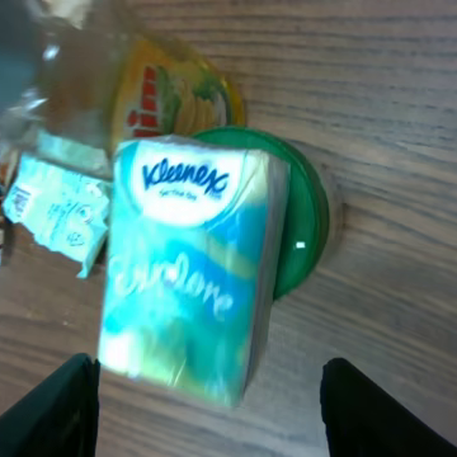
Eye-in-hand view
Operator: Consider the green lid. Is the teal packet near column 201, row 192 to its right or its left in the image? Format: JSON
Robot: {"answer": "left"}
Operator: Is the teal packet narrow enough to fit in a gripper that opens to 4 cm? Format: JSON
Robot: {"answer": false}
